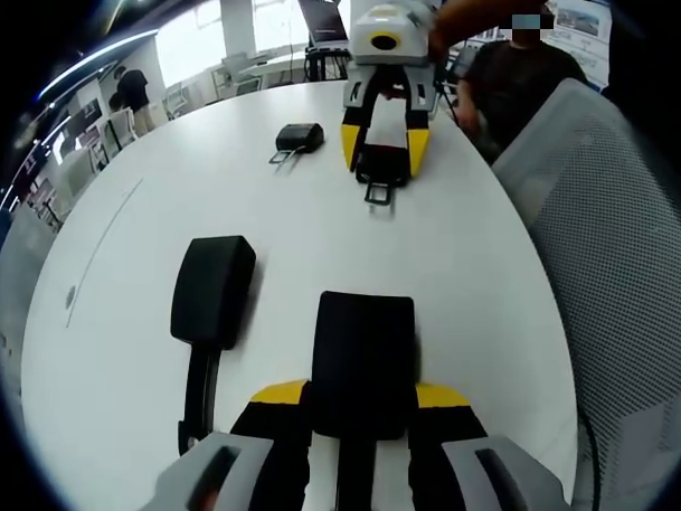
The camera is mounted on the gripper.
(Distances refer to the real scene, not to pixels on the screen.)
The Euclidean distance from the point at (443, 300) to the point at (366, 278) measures 5.4 cm.
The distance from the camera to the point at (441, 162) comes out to 24.0 cm.
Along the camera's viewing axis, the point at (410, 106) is 19.5 cm out.
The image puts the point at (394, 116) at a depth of 32.8 cm.
